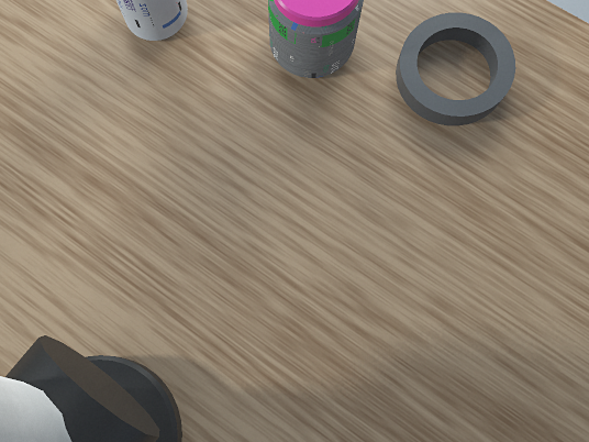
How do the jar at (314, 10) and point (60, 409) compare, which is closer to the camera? Point (60, 409)
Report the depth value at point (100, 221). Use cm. Approx. 64.4 cm
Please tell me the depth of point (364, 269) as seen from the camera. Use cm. Approx. 63.7 cm
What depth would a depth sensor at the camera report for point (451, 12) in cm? Approx. 67.4 cm
